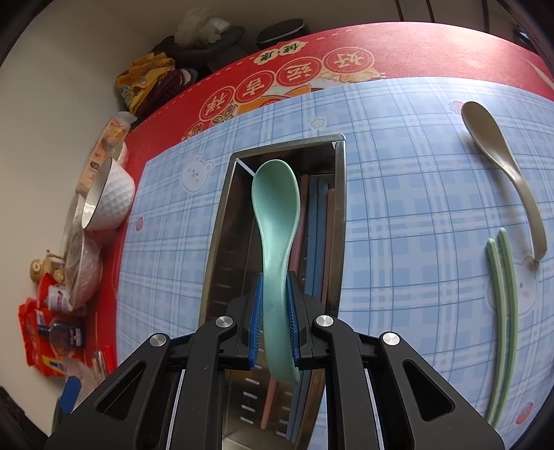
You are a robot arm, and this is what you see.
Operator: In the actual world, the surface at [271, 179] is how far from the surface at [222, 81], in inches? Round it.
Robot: 13 in
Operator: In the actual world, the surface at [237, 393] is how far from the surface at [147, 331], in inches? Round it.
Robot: 6 in
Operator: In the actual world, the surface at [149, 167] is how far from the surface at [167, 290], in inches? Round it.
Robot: 10 in
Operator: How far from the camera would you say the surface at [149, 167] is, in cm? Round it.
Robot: 34 cm
